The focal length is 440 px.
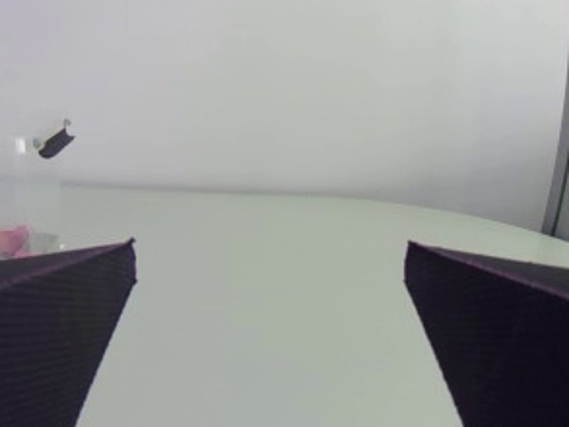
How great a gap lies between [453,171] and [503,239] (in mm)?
255

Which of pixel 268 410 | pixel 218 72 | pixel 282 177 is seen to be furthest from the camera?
pixel 282 177

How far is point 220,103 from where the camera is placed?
764 millimetres

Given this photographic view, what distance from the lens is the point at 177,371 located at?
0.349 metres

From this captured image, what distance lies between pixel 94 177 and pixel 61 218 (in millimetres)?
188

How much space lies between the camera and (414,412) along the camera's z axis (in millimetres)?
313

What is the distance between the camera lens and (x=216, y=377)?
0.347m

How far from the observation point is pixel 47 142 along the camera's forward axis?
15.19 inches

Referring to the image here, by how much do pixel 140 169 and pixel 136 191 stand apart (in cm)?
4.5

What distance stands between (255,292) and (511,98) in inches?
26.76

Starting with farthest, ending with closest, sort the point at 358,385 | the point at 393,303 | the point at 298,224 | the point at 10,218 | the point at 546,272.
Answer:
the point at 298,224, the point at 393,303, the point at 10,218, the point at 358,385, the point at 546,272

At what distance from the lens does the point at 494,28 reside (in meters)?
0.756

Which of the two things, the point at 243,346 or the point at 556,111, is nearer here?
the point at 243,346

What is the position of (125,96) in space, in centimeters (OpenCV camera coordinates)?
(-28.9, -20.6, 74.2)

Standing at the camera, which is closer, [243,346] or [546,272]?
[546,272]

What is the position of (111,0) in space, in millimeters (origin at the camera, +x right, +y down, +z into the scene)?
(-310, -369, 676)

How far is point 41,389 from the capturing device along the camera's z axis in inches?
2.55

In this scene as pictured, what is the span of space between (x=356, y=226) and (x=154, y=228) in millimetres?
305

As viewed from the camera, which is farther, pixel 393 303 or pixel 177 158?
pixel 177 158

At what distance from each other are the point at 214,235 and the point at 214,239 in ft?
0.040

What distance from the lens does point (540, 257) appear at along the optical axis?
571 mm

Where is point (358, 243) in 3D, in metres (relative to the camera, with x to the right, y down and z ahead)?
(0.104, 0.044, 0.620)

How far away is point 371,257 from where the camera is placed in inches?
22.84
